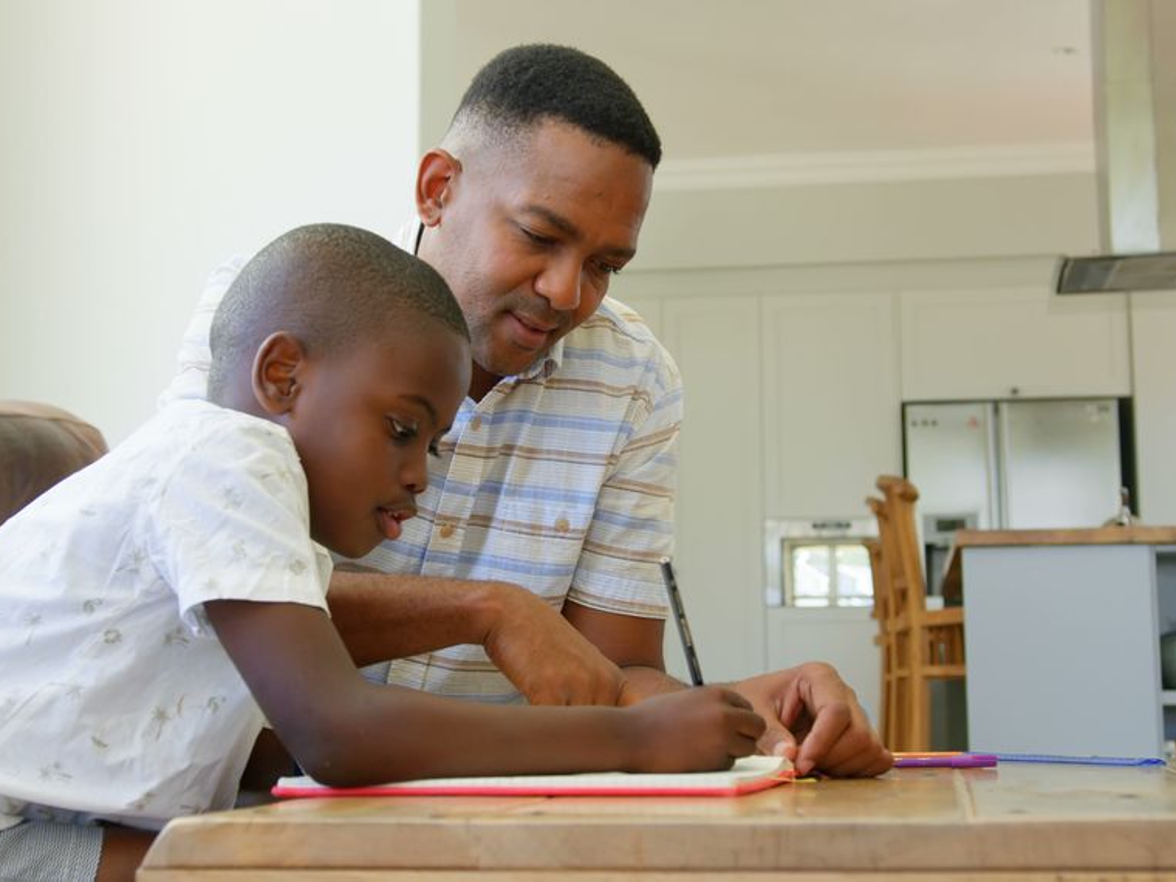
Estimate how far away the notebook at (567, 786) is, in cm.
77.9
